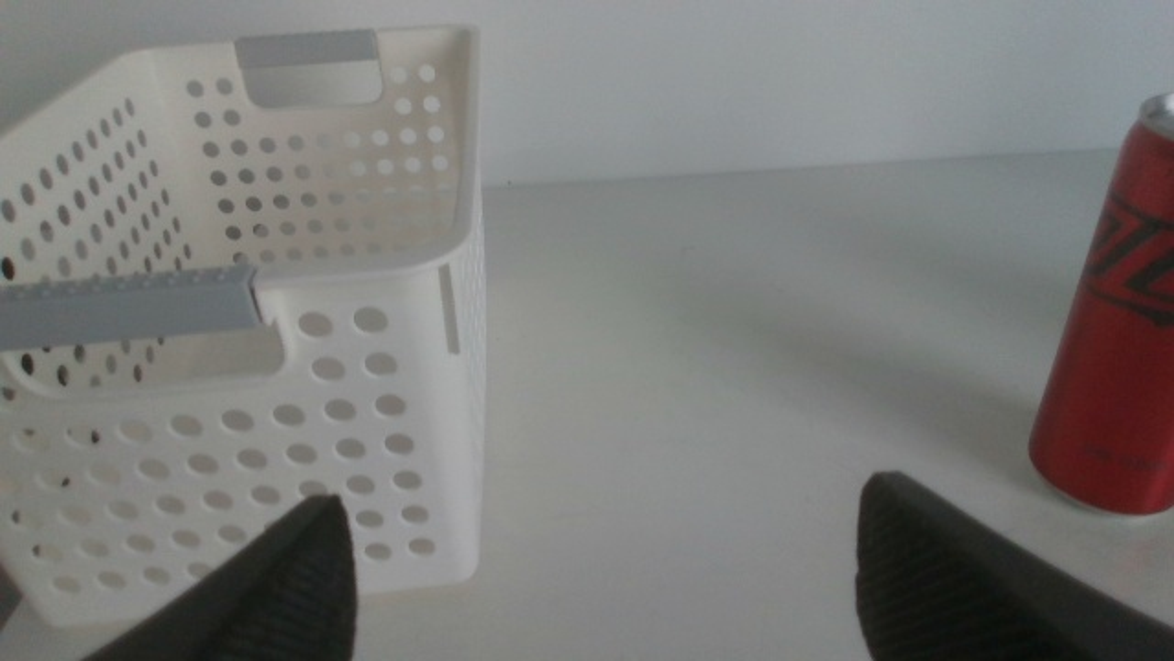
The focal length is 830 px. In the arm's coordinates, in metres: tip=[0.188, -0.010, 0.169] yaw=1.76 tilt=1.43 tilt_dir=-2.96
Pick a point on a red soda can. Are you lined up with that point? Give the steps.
Red soda can: pixel (1103, 434)
Spot straight below the gripper: below the image
Gap right in the image ≈ 0.177 m
Gap up in the image ≈ 0.147 m
Image right, in the arm's axes = (cos(yaw), sin(yaw)) = (cos(1.76), sin(1.76)) = (-0.188, 0.982)
Image up, in the arm's axes = (-sin(yaw), cos(yaw)) = (-0.982, -0.188)
Move = gap right × image right + gap up × image up = 0.177 × (-0.188, 0.982) + 0.147 × (-0.982, -0.188) = (-0.178, 0.146) m
Goal = tip + move = (0.188, -0.010) + (-0.178, 0.146) = (0.010, 0.136) m
Length of the move = √((-0.178)² + 0.146²) = 0.230 m
Lined up (within 0.02 m)? 0.230 ≥ 0.02, so no
